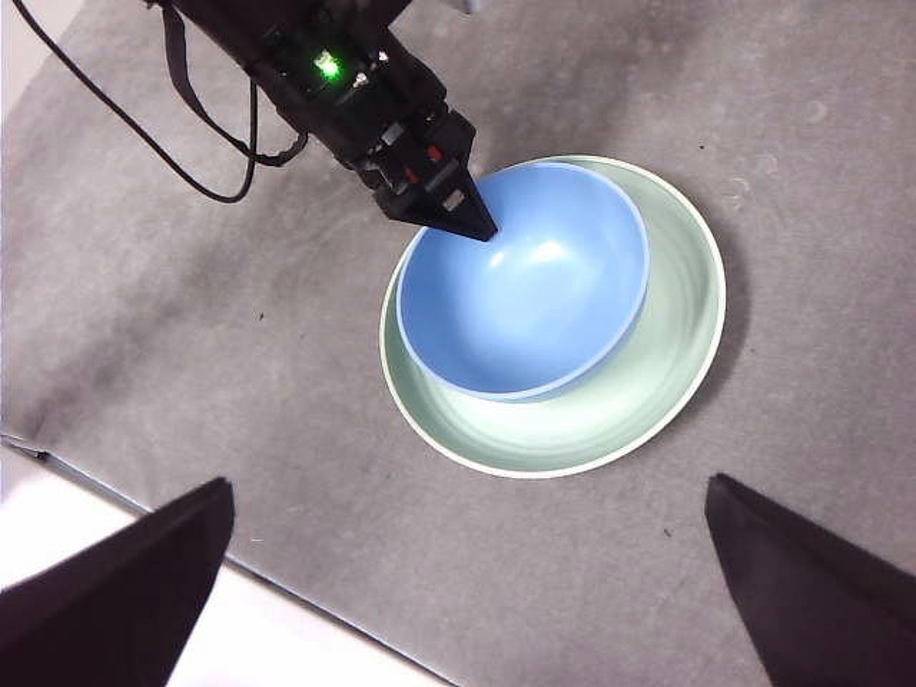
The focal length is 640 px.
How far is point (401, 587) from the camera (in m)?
0.357
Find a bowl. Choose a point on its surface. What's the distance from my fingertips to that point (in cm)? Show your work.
Where the fingertips would meet: at (474, 496), depth ~ 12.3 cm
Bowl: at (523, 279), depth ~ 39.2 cm
Forward = object depth - fingertip depth = 39.2 - 12.3 = 26.9 cm
Right of the fingertips ~ 3.2 cm
Down from the fingertips ~ -6.7 cm
Total distance = sqrt(forward**2 + right**2 + down**2) = sqrt(26.9**2 + 3.2**2 + (-6.7)**2) = 27.9 cm
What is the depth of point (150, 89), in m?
0.635
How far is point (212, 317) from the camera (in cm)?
48.6
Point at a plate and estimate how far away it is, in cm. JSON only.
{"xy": [659, 372], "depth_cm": 34.6}
